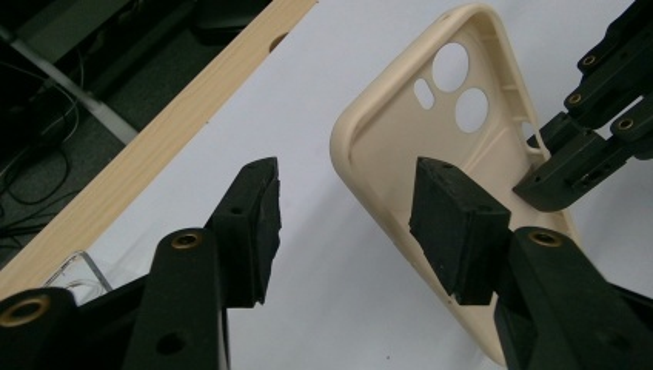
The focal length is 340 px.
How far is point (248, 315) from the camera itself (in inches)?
10.09

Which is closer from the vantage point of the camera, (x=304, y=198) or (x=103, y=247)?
(x=304, y=198)

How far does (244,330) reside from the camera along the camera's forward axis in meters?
0.25

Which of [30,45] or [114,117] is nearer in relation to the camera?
[30,45]

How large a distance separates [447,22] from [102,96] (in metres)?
1.77

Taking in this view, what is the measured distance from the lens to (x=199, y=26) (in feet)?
2.78

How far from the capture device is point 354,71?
0.35 meters

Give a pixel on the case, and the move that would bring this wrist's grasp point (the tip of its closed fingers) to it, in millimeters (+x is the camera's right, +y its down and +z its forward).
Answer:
[431,130], offset (35, -25, 31)

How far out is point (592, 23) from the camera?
0.30 m

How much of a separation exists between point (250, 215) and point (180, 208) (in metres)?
0.27

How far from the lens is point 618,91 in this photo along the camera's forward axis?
16.0 cm

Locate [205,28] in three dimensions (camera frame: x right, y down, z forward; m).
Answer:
(-0.305, -0.396, 0.840)

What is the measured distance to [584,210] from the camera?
9.26 inches

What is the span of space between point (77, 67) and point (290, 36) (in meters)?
1.53

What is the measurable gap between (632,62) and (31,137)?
1.85 metres

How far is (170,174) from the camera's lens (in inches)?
13.44

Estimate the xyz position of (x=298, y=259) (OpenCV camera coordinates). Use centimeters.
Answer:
(-2.3, 6.0, 26.8)

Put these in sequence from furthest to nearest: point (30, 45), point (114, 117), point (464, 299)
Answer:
point (114, 117)
point (30, 45)
point (464, 299)
